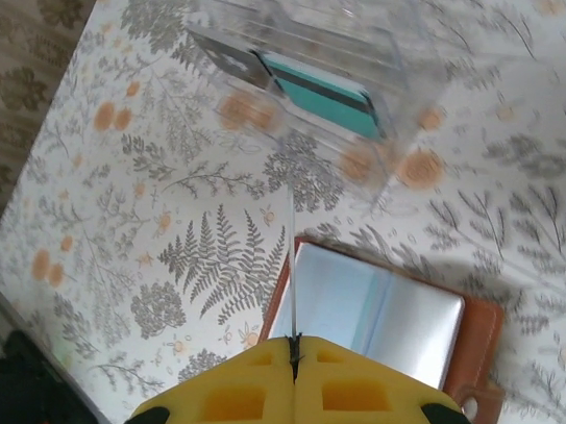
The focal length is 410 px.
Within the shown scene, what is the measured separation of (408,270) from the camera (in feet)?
0.90

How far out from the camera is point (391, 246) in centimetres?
28.2

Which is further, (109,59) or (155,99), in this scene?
(109,59)

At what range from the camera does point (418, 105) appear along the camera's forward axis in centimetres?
29.3

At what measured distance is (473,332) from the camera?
0.723 ft

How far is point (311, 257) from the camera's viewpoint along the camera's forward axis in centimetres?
29.8

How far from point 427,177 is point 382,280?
0.08 metres

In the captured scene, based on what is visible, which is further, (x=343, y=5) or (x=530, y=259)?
(x=343, y=5)

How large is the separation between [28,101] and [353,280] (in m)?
0.60

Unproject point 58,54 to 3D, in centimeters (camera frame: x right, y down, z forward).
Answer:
(-35.1, -24.7, 63.2)

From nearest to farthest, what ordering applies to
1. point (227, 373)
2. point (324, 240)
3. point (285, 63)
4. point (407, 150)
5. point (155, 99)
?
point (227, 373)
point (285, 63)
point (407, 150)
point (324, 240)
point (155, 99)

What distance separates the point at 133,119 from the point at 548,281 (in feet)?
1.42

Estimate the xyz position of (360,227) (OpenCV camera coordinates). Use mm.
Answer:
(56, 11, 298)

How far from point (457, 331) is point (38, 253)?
50.6 centimetres

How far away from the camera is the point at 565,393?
0.707 feet

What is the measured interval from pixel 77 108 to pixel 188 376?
1.288ft

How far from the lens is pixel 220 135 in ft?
1.29

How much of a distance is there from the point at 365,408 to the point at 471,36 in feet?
0.95

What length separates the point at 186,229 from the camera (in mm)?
390

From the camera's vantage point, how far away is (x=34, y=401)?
1.352 ft

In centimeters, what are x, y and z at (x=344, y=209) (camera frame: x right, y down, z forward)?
(4.6, -0.2, 30.7)

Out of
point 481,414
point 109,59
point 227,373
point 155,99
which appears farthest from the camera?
point 109,59

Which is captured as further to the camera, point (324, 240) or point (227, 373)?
point (324, 240)
